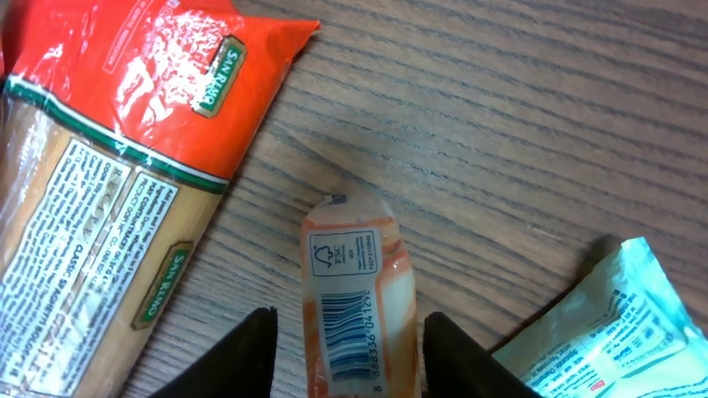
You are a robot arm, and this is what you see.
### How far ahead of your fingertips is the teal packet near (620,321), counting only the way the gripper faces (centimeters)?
1.7cm

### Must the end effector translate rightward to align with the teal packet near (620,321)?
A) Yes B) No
A

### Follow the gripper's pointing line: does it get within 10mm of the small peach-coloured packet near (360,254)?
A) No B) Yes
A

